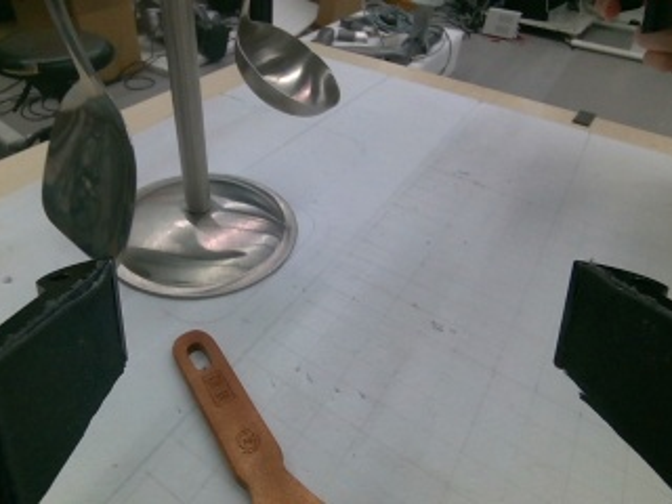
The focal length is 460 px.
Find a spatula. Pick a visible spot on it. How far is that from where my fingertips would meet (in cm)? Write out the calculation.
Where the fingertips would meet: at (333, 281), depth ≈ 11.4 cm
Spatula: at (242, 435), depth ≈ 22.2 cm
Ahead = object depth − fingertip depth = 22.2 − 11.4 = 10.8 cm
Right of the fingertips ≈ -3.5 cm
Down from the fingertips ≈ 8.2 cm
Total distance = √(ahead² + right² + down²) = √(10.8² + (-3.5)² + 8.2²) = 14.0 cm
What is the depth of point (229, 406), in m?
0.23
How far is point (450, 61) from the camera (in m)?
2.21
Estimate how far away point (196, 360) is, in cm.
26.2
